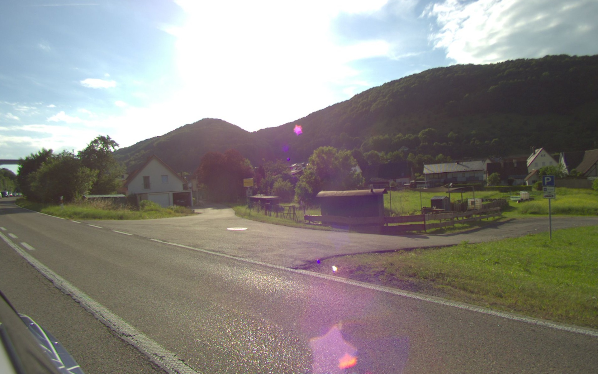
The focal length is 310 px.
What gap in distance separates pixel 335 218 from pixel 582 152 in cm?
9264

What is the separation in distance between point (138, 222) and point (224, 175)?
130 feet

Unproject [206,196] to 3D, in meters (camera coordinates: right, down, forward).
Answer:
(-20.09, 2.32, 70.60)

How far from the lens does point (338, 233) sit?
520 inches

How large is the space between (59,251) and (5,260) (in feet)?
3.42

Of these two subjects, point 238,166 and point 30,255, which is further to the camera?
point 238,166

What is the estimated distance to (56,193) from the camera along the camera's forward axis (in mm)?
29002

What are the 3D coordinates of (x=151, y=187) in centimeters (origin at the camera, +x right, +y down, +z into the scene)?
(-2340, 20, 5077)

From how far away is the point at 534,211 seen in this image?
30.3 m

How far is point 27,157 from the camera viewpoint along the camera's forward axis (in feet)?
176

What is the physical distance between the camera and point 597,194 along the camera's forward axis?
1804 inches

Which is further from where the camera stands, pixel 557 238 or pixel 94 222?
pixel 94 222

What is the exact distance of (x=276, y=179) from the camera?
73.8 meters

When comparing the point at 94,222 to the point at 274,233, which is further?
the point at 94,222

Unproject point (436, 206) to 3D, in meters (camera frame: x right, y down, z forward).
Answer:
(14.85, 2.12, 32.47)

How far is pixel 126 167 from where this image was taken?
37164 mm

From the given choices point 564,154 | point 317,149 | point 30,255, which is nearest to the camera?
point 30,255

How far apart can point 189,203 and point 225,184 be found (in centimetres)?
1000

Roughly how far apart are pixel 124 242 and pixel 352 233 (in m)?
8.58

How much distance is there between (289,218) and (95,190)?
986 inches

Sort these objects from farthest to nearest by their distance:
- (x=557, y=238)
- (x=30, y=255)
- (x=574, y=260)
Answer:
(x=557, y=238) → (x=574, y=260) → (x=30, y=255)

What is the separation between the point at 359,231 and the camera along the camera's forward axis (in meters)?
14.2

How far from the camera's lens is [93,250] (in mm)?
7644
